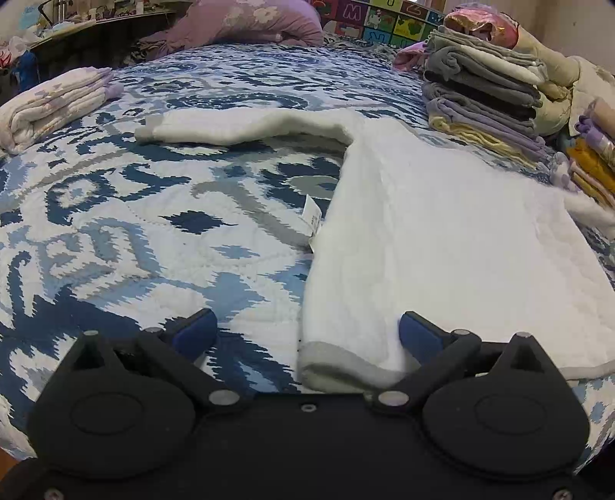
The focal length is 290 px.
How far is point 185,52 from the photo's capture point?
801mm

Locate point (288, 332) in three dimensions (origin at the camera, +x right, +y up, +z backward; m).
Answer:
(-0.010, -0.042, -0.138)

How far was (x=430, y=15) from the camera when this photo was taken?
1.117m

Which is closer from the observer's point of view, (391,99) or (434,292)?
(434,292)

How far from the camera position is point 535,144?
40.5 cm

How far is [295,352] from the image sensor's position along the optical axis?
0.430ft

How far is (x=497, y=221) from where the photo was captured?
22.5 centimetres

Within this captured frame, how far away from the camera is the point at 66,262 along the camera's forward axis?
13.8 cm

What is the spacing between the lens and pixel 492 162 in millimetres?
388

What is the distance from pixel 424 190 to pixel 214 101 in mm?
320

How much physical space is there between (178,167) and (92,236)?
0.097 meters

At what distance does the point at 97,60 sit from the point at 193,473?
7.147 feet

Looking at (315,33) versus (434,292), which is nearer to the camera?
(434,292)

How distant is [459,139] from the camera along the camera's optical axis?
425mm

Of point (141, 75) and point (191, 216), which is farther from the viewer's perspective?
point (141, 75)

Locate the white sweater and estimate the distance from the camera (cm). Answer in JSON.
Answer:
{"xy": [434, 239], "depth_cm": 19.4}

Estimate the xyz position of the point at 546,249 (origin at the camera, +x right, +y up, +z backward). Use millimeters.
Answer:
(235, -1, -211)

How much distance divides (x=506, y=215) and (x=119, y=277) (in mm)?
326
